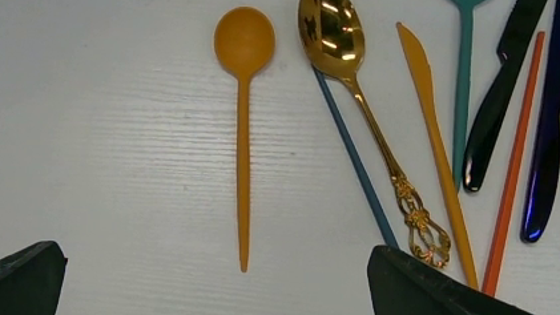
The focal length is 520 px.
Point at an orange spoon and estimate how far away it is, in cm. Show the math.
Position in the image: (242, 44)
Endpoints: (244, 7), (244, 271)
Size in pixels = 271 - 7 = 264 px
Physical size ≈ 17.6 cm
Distance = focal length × physical size / size in pixels = 520 × 17.6 / 264 = 34.7 cm
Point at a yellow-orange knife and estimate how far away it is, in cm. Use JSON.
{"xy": [426, 108], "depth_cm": 34.6}
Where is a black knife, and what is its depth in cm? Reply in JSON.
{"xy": [519, 41], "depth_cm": 34.9}
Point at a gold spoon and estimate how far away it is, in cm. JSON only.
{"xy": [333, 23], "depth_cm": 33.7}
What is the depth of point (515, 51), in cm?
34.8
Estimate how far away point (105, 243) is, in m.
0.343
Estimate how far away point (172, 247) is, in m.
0.340
